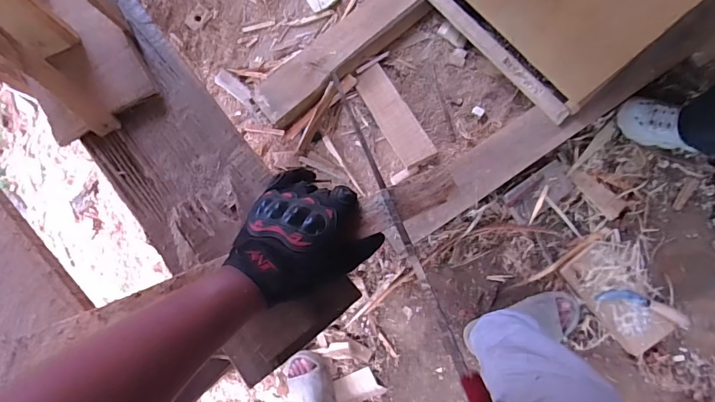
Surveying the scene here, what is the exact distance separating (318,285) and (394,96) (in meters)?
0.83

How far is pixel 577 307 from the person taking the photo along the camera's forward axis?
1.08m

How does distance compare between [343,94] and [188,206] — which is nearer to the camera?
[188,206]

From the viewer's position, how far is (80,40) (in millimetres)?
505

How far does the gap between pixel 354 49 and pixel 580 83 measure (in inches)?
22.51

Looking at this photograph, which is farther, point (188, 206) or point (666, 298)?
point (666, 298)

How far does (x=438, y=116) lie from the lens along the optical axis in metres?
1.20

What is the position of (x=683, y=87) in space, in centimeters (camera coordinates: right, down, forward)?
(89.7, -31.3, 118.3)

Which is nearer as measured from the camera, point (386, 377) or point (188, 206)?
point (188, 206)

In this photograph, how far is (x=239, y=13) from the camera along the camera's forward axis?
126.8 cm

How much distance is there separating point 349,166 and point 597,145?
0.68 m

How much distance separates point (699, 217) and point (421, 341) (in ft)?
2.63

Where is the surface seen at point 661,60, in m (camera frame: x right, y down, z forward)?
(0.789, -0.363, 1.117)

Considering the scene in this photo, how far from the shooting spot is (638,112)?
1138 millimetres

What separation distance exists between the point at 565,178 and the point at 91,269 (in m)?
1.57

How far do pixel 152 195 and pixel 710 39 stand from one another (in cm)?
143.8

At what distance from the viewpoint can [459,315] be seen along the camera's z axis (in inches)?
44.85

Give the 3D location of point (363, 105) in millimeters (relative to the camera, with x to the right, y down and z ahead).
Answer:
(16, -266, 1198)

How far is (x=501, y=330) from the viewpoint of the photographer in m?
0.94

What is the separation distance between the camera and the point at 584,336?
1.10 metres

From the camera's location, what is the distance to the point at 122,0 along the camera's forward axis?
0.54 metres
